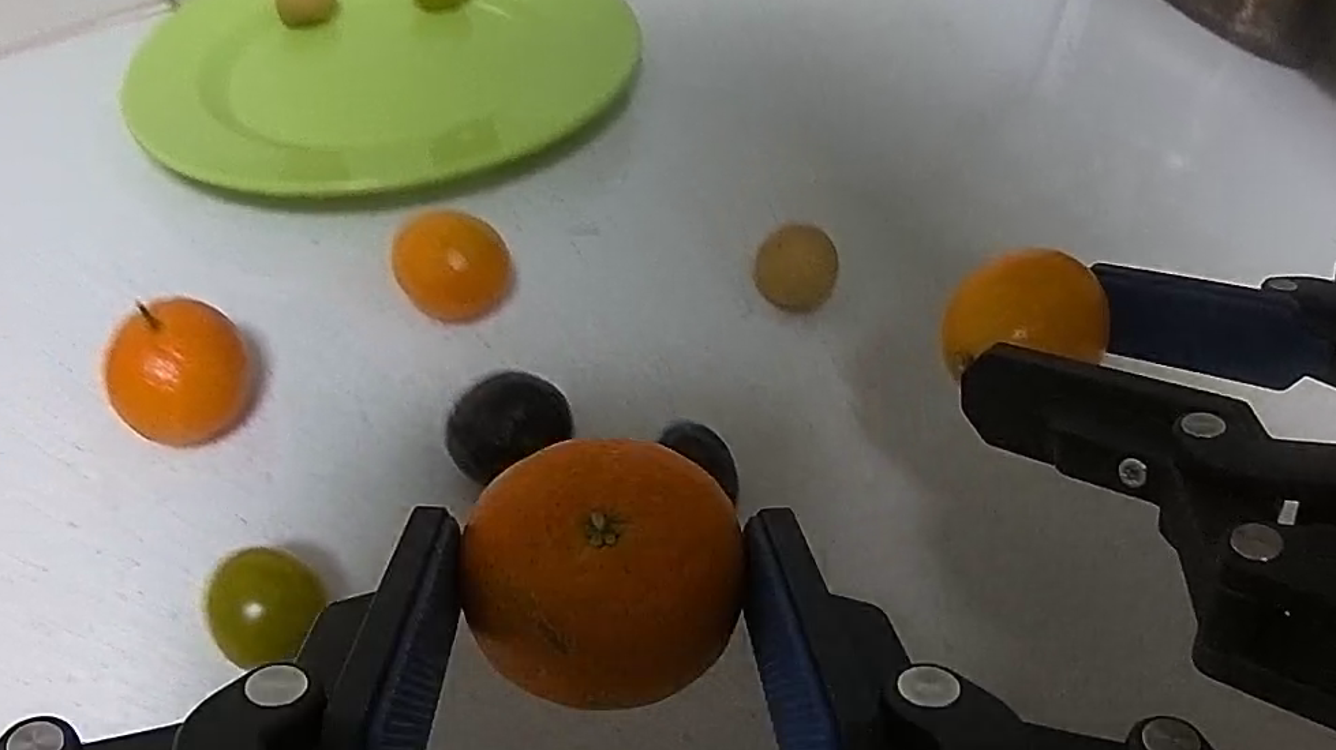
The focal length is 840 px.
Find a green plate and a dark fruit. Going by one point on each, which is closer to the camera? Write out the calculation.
Green plate: at (393, 94), depth ≈ 32.0 cm
Dark fruit: at (508, 415), depth ≈ 19.2 cm
Comparison: 19.2 < 32.0
Answer: dark fruit
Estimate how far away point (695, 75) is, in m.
0.352
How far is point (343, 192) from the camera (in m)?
0.282
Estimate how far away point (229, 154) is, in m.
0.271
